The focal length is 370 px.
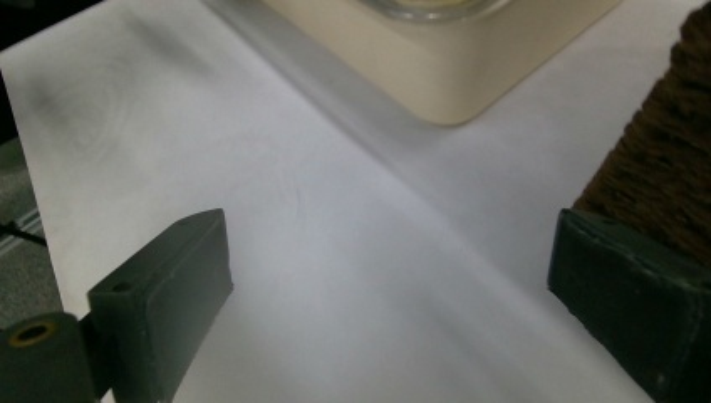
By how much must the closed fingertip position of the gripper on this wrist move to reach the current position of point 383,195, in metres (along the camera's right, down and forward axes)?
(0.006, -0.009, 0.082)

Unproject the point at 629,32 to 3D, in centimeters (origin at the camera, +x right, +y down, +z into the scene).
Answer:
(17.1, -10.5, 22.5)

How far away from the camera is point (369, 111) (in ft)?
0.737

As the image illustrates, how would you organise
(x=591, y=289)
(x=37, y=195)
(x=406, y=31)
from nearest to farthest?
(x=591, y=289)
(x=406, y=31)
(x=37, y=195)

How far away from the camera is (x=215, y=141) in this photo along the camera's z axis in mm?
233

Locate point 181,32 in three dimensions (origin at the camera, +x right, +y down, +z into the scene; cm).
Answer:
(-14.3, -13.9, 30.1)

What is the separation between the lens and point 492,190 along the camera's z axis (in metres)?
0.186

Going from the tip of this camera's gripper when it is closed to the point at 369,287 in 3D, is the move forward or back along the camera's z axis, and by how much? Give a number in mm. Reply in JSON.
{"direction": "forward", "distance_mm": 58}

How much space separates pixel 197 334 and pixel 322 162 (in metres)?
0.146

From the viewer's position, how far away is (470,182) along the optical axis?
0.190 metres

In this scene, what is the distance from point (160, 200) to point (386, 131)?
141 mm

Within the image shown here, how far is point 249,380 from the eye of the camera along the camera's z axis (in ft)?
0.520

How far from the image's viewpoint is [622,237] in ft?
0.247

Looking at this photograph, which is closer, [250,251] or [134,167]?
[250,251]

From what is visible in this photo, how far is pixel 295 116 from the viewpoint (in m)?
0.232

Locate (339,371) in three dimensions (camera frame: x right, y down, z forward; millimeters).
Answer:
(-6, 73, 155)

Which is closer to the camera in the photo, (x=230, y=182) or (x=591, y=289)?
(x=591, y=289)

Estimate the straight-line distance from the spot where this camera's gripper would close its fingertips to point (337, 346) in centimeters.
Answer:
7.6

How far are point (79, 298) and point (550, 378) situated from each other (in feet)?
0.752

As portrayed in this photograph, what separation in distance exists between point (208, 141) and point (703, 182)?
23.6 cm

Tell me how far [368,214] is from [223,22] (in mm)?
220

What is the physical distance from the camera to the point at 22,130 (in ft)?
0.888

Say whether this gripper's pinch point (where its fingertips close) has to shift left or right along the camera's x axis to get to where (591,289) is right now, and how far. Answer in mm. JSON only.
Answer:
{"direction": "right", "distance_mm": 43}

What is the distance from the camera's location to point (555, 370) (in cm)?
14.3

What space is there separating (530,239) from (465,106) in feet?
0.253

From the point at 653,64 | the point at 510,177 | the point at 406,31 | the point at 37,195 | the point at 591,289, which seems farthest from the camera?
the point at 37,195

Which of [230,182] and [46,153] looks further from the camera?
[46,153]
